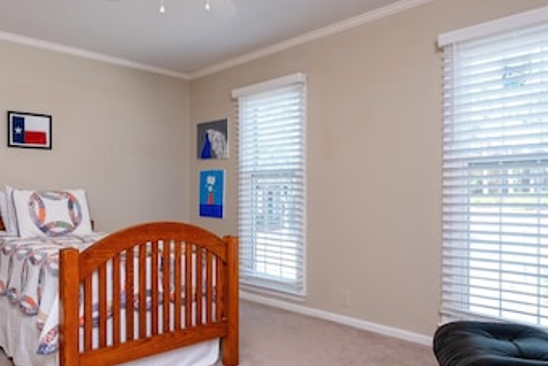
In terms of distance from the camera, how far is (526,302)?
9.58ft

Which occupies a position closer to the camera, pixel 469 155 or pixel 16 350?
pixel 16 350

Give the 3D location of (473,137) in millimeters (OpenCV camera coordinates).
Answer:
(1215, -281, 3120)

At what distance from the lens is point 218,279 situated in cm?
270

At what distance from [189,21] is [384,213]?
2.10 metres

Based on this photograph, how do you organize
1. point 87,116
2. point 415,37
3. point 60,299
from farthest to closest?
1. point 87,116
2. point 415,37
3. point 60,299

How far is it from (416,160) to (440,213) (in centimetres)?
40

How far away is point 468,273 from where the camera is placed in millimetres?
3137

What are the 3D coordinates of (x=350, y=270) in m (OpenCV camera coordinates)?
(0.56, 0.68, 3.67)

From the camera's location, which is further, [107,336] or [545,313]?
[545,313]

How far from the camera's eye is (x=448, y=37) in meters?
3.19

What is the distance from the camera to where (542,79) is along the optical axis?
2878 millimetres

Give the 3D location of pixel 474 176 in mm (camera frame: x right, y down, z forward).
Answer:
(1227, -37, 3121)

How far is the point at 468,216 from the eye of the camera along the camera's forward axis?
3148 mm

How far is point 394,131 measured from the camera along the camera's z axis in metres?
3.47

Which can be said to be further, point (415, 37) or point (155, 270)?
point (415, 37)

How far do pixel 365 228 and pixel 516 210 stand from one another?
0.99m

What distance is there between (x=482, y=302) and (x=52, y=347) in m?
2.57

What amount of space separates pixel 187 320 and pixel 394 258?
1.65 m

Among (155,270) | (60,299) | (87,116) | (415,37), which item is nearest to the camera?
(60,299)

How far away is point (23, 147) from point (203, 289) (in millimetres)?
2269

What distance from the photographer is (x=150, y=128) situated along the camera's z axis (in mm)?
4674

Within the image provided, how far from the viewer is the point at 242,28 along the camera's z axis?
3.75m
